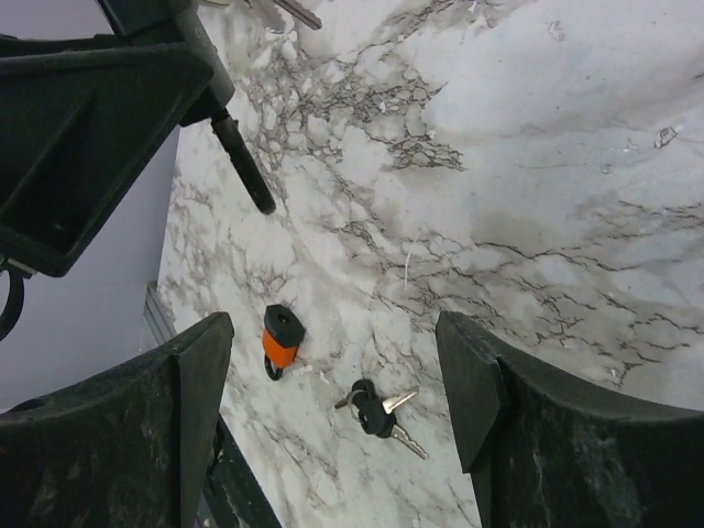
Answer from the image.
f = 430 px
I need the length of the orange padlock. (in centimeters)
=> 6.8 cm
Which is at a greater distance from the camera, the silver blade near <392, 404> or the orange padlock?
=> the orange padlock
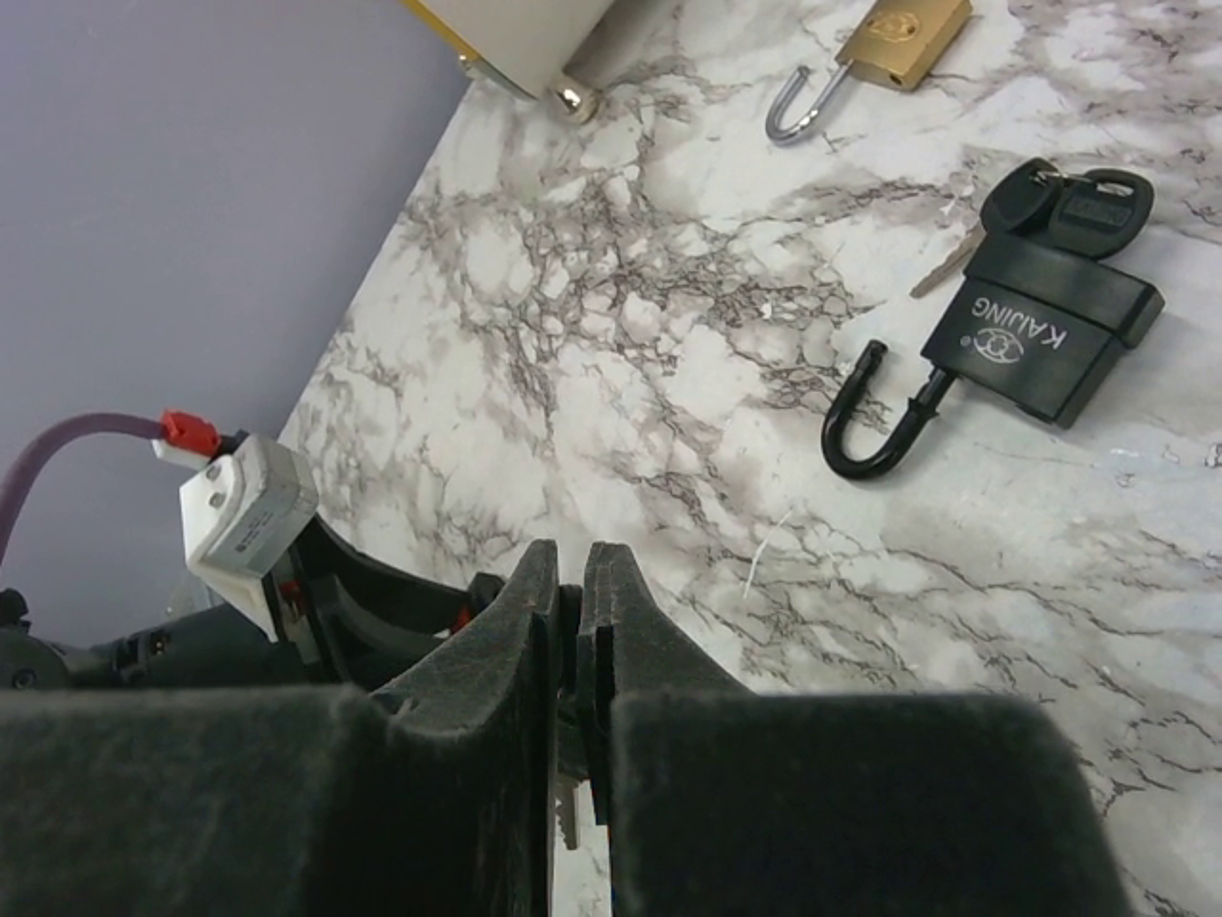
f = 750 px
Which is at a greater distance from the camera, the black padlock near <1037, 325> or the brass padlock near <902, 37>?
=> the brass padlock
